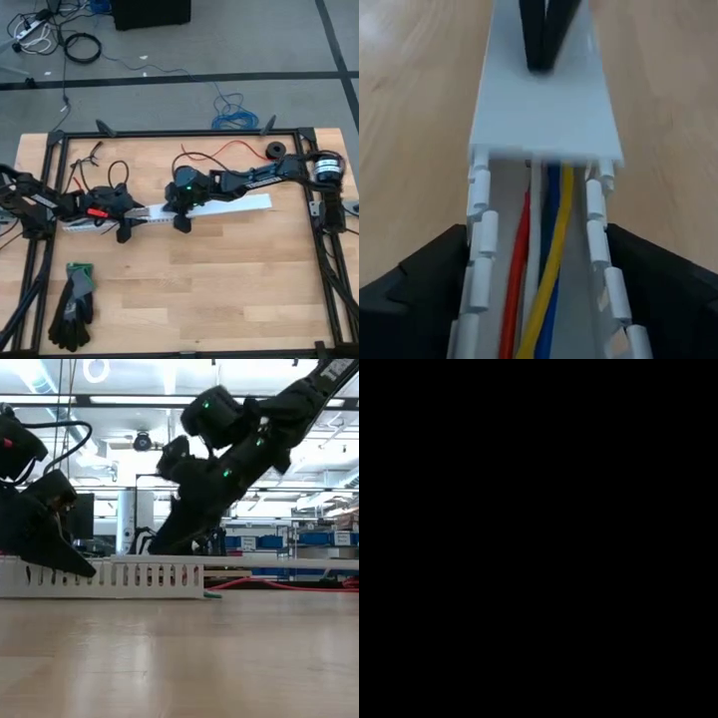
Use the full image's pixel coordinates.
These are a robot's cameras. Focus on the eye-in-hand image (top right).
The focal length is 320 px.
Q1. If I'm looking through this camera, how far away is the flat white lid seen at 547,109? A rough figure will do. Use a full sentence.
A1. The distance from the camera to the flat white lid seen at 547,109 comes out to 12 centimeters.

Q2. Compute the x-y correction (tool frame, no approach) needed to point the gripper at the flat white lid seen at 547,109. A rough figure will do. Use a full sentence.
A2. You point straight at the flat white lid seen at 547,109 after moving 0 centimeters to the right and 4 centimeters up.

